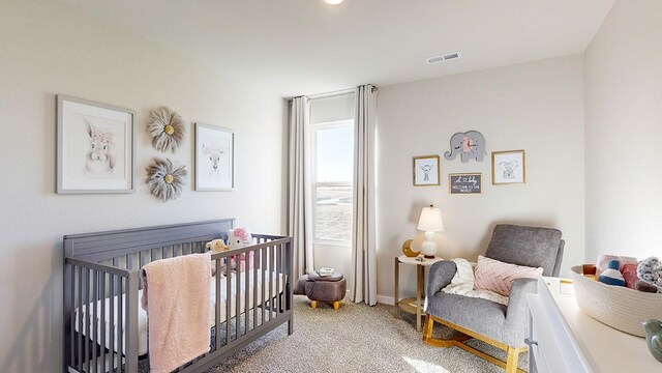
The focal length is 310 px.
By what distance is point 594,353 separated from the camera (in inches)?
31.8

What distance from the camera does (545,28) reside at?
7.50ft

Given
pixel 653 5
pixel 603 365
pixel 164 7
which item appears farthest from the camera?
pixel 164 7

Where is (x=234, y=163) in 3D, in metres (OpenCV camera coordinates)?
(-1.03, -0.25, 3.31)

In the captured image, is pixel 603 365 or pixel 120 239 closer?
pixel 603 365

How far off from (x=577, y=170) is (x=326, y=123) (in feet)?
8.57

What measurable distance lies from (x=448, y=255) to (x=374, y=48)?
215 cm

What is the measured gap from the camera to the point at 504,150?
299 cm

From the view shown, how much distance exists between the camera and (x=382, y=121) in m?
3.57

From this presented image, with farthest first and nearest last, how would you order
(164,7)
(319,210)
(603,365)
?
1. (319,210)
2. (164,7)
3. (603,365)

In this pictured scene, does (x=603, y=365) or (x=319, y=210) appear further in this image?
(x=319, y=210)

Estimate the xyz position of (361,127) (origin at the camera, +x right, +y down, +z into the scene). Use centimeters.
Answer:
(35, -67, 353)

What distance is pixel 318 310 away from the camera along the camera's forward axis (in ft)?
10.8

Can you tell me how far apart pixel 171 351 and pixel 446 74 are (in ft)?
10.8

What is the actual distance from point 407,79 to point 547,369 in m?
2.86

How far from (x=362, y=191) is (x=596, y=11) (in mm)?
2367

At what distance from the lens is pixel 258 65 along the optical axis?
298 cm

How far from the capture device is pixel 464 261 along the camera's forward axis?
2.74 m

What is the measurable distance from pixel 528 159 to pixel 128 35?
3.53 m

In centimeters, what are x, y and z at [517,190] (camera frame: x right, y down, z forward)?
(177, 3, 293)

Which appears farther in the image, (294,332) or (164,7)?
(294,332)

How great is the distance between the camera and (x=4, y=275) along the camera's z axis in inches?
68.4

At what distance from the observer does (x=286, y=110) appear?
4.07m
